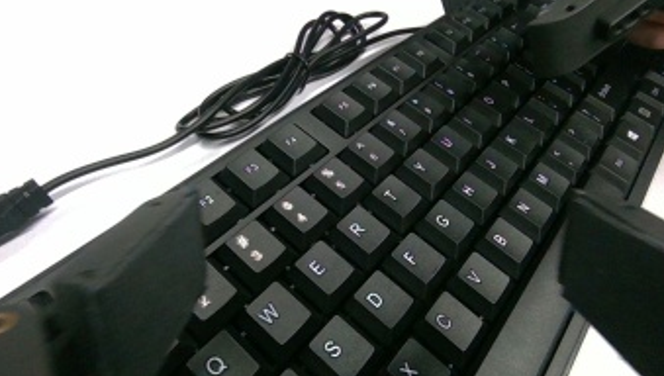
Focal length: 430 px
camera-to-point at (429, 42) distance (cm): 21.7
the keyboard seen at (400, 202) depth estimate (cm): 14.6
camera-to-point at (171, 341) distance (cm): 8.1
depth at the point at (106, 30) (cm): 21.5
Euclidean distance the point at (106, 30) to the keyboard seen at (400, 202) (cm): 17.5
